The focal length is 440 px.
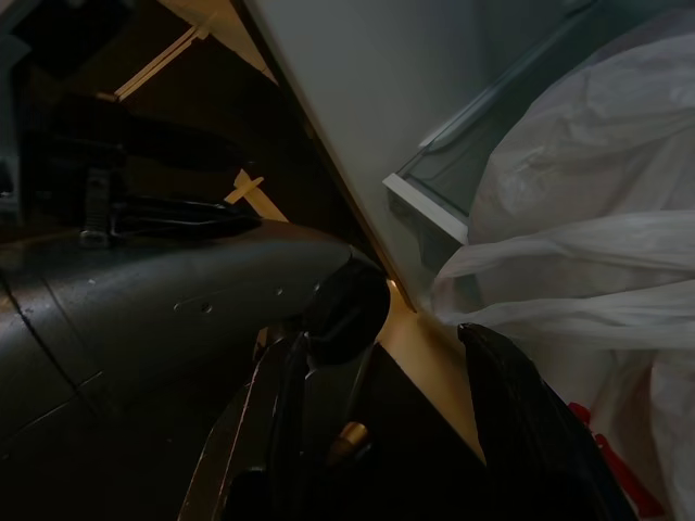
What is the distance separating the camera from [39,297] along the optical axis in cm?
16.4

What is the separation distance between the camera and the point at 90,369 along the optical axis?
174mm

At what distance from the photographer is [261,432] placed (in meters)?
0.07

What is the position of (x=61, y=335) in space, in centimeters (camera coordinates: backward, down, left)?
(-16.6, 3.0, 10.8)

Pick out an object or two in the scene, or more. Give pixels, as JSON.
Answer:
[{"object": "bag", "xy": [586, 197]}]

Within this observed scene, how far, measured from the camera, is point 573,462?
67 millimetres

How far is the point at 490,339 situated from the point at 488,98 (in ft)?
1.04

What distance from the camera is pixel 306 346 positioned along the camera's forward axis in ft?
0.36

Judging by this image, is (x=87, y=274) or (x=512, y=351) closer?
(x=512, y=351)

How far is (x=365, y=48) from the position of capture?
273mm

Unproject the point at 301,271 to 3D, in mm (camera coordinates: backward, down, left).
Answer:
(-265, 10, 27)

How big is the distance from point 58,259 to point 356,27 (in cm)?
20.4

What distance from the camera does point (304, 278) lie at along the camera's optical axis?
26.9 cm

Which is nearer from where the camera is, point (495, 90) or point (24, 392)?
point (24, 392)

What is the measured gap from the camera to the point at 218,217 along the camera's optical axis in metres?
0.23

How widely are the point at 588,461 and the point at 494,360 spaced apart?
1.01 inches

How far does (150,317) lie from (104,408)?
0.136ft

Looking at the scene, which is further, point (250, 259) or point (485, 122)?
point (485, 122)
